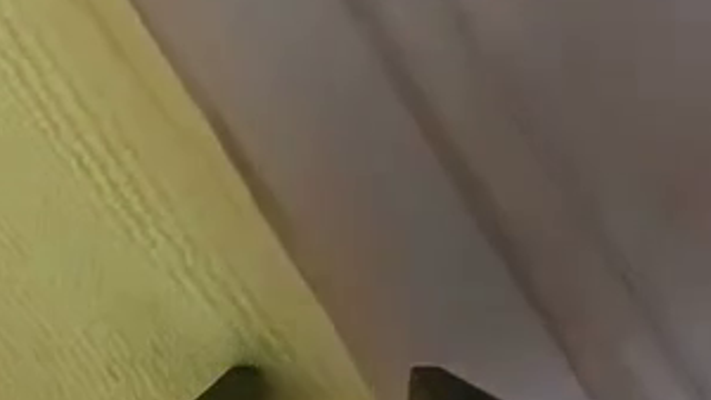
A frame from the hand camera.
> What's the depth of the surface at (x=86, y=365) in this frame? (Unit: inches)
~5.0 inches
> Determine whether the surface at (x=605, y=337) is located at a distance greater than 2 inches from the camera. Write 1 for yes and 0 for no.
1
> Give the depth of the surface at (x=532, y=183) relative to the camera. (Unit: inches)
~4.3 inches
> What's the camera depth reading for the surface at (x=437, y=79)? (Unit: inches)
~4.2 inches
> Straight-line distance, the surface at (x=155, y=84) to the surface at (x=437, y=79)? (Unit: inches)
~1.6 inches
